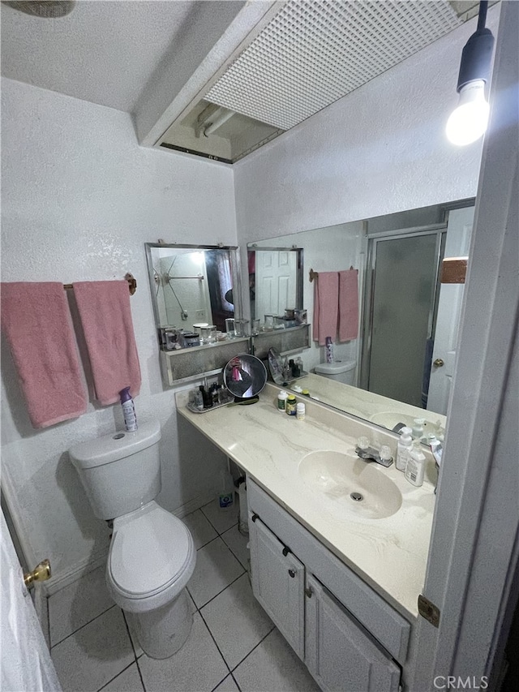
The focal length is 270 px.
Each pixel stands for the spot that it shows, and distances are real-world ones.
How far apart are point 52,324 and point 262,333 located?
1.12 m

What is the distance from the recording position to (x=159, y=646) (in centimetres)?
120

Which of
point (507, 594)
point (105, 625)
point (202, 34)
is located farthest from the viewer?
point (105, 625)

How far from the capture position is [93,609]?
1.40 meters

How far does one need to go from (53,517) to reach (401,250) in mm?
2109

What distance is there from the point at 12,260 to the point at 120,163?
685mm

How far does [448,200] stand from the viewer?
92 cm

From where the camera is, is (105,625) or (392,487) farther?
(105,625)

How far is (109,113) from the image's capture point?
1312mm

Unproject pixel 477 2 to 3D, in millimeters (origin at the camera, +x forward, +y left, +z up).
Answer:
(758, -604, 954)

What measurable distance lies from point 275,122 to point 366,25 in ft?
1.80

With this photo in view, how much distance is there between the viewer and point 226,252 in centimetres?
179

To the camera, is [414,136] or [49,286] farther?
[49,286]

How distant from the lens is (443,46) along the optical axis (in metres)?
0.86

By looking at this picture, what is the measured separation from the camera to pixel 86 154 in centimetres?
128

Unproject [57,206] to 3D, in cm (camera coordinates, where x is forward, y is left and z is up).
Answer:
(124, 92, 63)

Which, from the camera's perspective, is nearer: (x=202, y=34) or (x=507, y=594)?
(x=507, y=594)

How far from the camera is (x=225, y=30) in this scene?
2.58ft

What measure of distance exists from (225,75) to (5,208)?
1.03 meters

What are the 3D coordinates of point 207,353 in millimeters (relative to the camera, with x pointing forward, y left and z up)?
(1734, 332, -46)

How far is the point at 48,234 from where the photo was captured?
124cm

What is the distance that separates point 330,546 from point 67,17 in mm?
1817

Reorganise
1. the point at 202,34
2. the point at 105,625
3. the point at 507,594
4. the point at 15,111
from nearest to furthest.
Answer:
the point at 507,594, the point at 202,34, the point at 15,111, the point at 105,625
